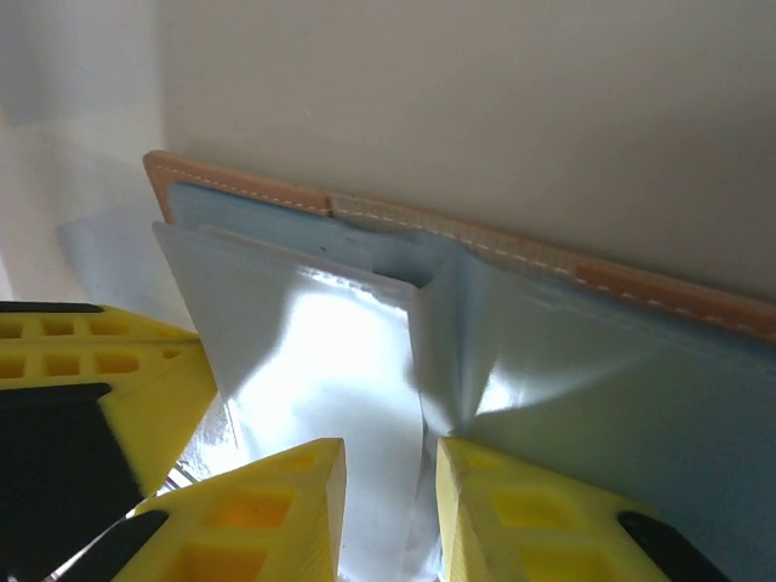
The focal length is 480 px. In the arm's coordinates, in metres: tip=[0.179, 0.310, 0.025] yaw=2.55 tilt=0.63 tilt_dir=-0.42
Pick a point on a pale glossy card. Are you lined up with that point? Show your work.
Pale glossy card: pixel (314, 352)
Where the gripper would land, going straight down: (401, 450)
Error right in the image ≈ -0.021 m
Error up in the image ≈ 0.016 m
Image right, in the arm's axes = (cos(yaw), sin(yaw)) = (cos(2.55), sin(2.55)) = (-0.830, 0.558)
Image up, in the arm's axes = (-sin(yaw), cos(yaw)) = (-0.558, -0.830)
Move = error right × image right + error up × image up = -0.021 × (-0.830, 0.558) + 0.016 × (-0.558, -0.830) = (0.009, -0.025) m
Goal = tip + move = (0.179, 0.310) + (0.009, -0.025) = (0.188, 0.285) m
Length of the move = √(0.009² + (-0.025)²) = 0.027 m
Lined up (within 0.02 m)? 0.027 ≥ 0.02, so no
